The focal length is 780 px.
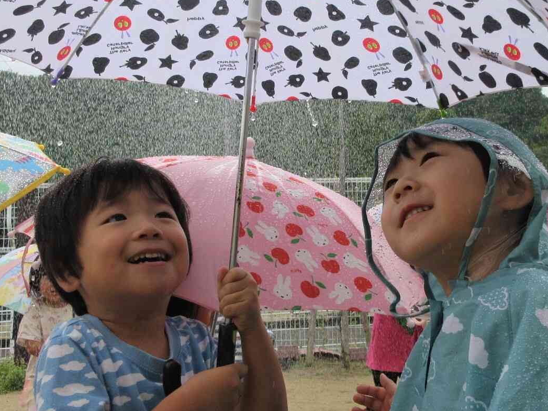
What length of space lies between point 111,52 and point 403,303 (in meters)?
1.37

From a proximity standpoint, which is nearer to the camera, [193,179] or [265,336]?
[265,336]

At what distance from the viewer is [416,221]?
160 cm

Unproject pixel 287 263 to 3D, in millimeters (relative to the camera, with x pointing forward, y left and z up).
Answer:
(2658, -44, -195)

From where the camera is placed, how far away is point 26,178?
218 centimetres

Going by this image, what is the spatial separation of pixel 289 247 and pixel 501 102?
28.7 m

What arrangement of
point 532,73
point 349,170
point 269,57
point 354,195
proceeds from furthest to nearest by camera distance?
point 349,170 → point 354,195 → point 269,57 → point 532,73

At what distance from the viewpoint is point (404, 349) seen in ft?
18.0

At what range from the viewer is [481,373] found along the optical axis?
1.41 m

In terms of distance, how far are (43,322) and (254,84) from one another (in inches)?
102

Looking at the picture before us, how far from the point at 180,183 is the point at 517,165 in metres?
1.30

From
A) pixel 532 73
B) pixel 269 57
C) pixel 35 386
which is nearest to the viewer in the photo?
pixel 35 386

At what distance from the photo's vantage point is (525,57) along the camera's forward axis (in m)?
2.45

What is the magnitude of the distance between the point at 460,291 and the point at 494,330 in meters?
0.15

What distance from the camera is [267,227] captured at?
2.67 metres

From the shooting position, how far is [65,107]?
22141 millimetres

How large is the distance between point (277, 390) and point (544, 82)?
138 centimetres

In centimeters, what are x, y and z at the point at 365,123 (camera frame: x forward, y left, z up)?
(2164, -255, 230)

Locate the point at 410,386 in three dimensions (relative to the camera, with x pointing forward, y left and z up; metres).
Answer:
(1.67, -0.29, -0.38)

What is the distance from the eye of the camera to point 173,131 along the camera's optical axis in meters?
19.7

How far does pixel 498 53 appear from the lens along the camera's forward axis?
247cm

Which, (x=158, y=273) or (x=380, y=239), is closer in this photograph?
(x=158, y=273)

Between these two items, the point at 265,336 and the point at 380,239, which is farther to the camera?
the point at 380,239
